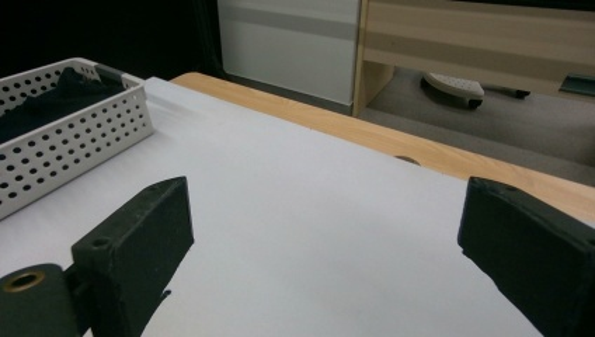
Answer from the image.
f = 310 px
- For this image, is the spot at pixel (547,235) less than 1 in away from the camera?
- nope
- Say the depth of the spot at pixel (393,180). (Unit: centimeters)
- About 38.3 cm.
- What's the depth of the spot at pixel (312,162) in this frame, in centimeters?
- It's roughly 41.6 cm from the lens.
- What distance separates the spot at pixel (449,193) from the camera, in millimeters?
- The camera is 363 mm from the spot at pixel (449,193).
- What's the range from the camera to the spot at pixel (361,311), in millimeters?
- 259 mm from the camera.
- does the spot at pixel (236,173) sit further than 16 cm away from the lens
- yep
